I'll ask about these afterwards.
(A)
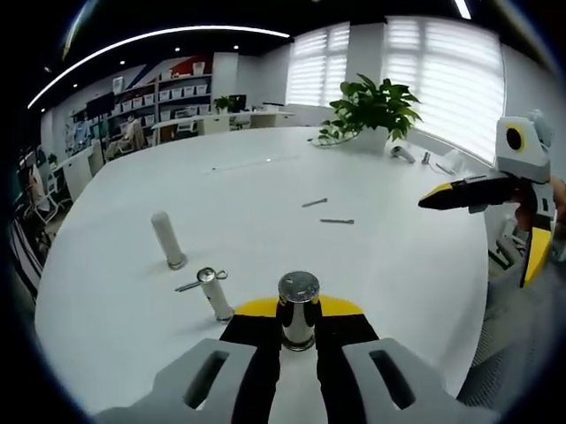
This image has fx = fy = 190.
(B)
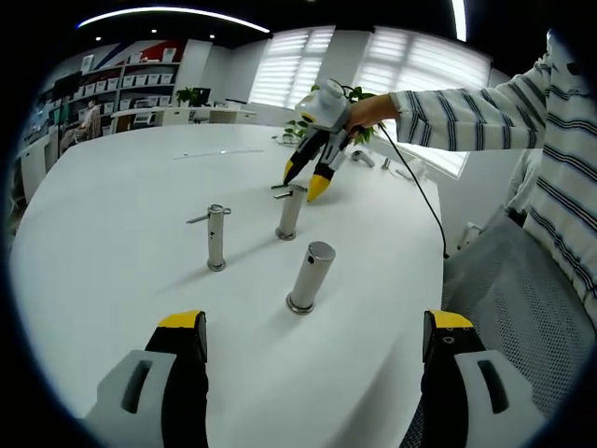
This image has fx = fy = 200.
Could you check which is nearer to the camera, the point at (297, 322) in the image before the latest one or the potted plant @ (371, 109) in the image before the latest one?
point at (297, 322) in the image before the latest one
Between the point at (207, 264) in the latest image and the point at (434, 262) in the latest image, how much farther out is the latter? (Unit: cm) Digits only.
13.4
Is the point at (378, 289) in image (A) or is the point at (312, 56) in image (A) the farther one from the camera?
point at (312, 56) in image (A)
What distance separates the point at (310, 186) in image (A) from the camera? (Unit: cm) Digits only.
37.6
